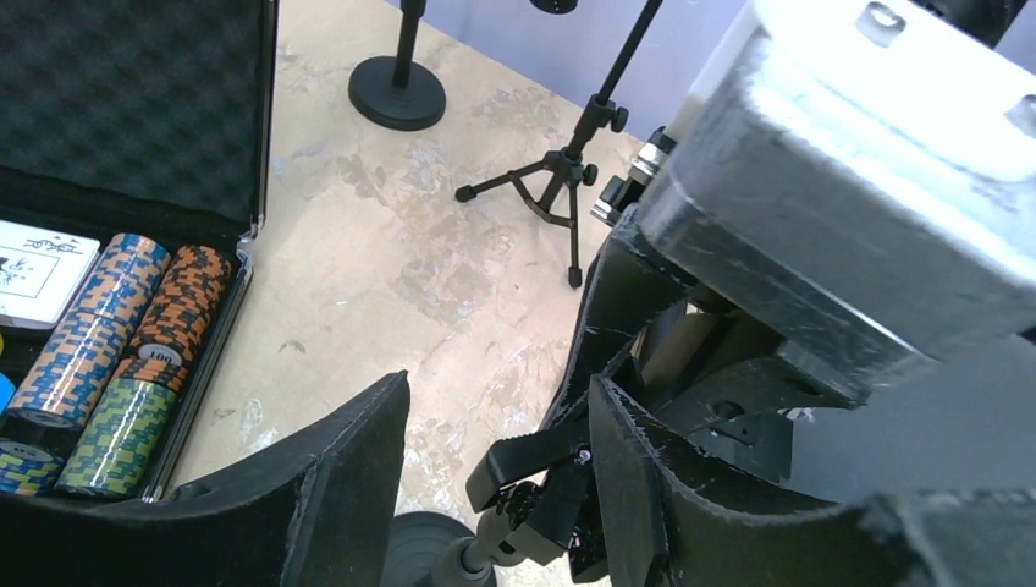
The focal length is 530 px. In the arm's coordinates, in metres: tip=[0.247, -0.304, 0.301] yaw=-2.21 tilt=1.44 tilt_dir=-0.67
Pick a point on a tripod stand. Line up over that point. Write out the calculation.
Tripod stand: at (602, 115)
Where the gripper would land: (398, 545)
Offset right in the image ≈ 0.112 m
Offset up in the image ≈ 0.315 m
Image right, in the arm's axes = (cos(yaw), sin(yaw)) = (cos(-2.21), sin(-2.21)) = (-0.597, -0.803)
Image up, in the arm's axes = (-sin(yaw), cos(yaw)) = (0.803, -0.597)
Move = offset right * image right + offset up * image up = 0.112 * (-0.597, -0.803) + 0.315 * (0.803, -0.597) = (0.186, -0.278) m
Goal = tip + move = (0.247, -0.304) + (0.186, -0.278) = (0.433, -0.582) m
Distance to move = sqrt(0.186^2 + (-0.278)^2) = 0.334 m
Lined up before moving (within 0.02 m)? 0.334 >= 0.02, so no
